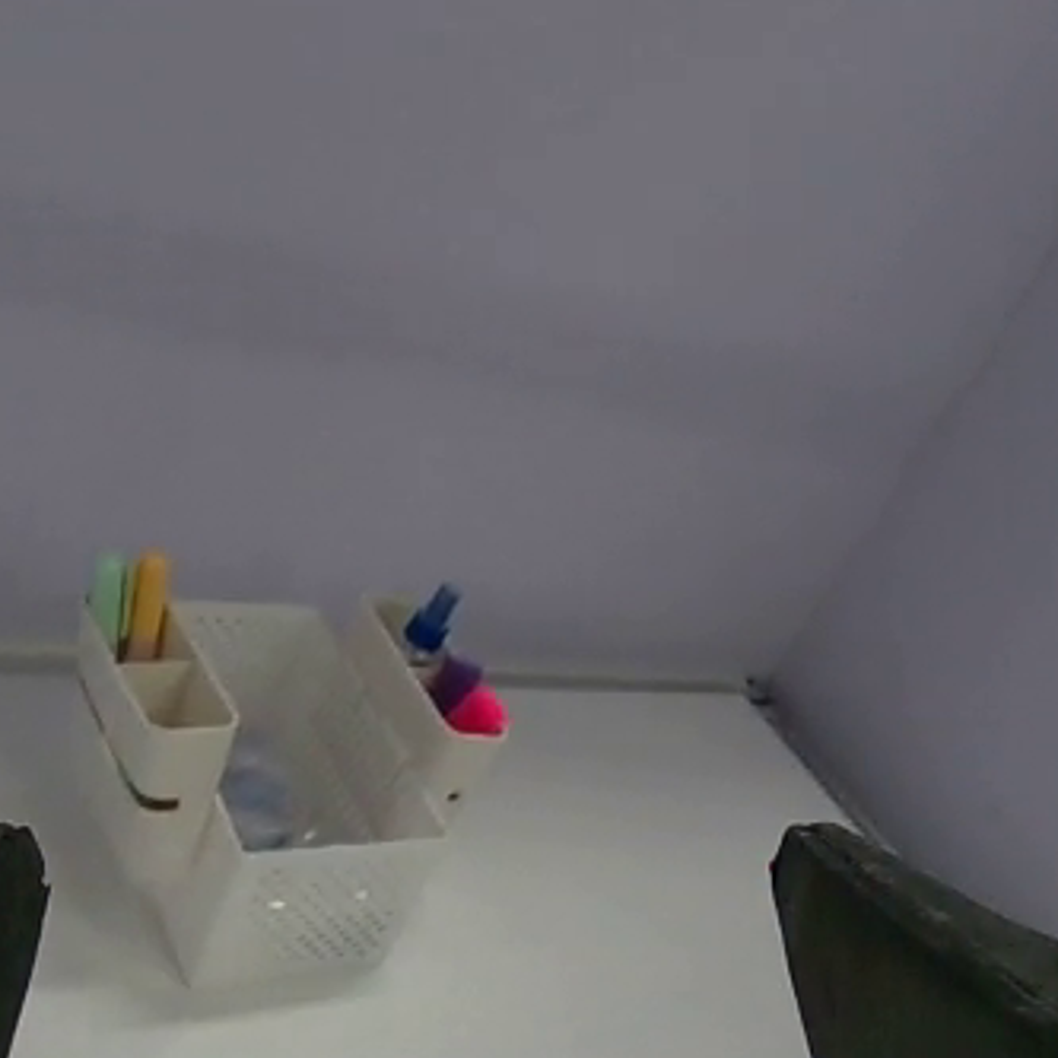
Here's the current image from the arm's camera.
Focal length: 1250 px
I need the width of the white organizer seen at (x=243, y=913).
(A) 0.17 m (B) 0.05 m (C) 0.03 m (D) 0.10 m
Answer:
A
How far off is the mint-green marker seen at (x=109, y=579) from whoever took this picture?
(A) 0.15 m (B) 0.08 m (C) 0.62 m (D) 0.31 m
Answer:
C
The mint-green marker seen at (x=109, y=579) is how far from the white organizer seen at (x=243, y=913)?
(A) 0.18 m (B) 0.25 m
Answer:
A
